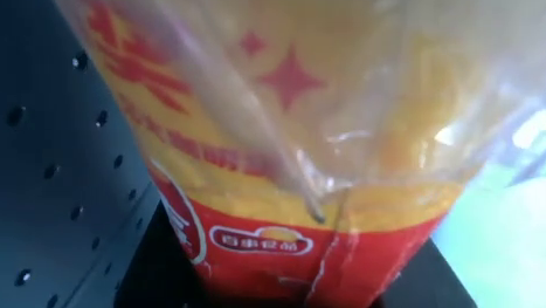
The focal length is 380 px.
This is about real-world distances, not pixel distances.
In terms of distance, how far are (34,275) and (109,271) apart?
0.174 ft

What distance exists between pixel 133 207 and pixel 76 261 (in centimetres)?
3.6

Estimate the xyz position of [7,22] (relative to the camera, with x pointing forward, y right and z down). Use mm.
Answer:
(74, -56, -28)

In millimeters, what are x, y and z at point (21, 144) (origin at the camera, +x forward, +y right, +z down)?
(90, -63, -2)

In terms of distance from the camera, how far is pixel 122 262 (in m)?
0.17

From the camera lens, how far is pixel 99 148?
0.407ft

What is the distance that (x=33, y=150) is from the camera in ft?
0.31

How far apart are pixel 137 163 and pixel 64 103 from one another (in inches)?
2.30

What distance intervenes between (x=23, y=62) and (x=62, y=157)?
0.111 ft

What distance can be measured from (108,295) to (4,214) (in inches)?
3.75

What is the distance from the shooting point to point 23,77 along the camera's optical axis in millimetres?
84

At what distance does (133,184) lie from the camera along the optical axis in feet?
0.52

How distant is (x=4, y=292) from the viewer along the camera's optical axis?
0.10 m

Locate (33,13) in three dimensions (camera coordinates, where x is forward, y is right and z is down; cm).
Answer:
(7.9, -5.3, -3.1)

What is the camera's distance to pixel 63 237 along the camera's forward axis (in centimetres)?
12.2

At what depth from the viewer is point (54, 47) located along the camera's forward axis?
0.291 ft

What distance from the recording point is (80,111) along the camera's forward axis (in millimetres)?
107
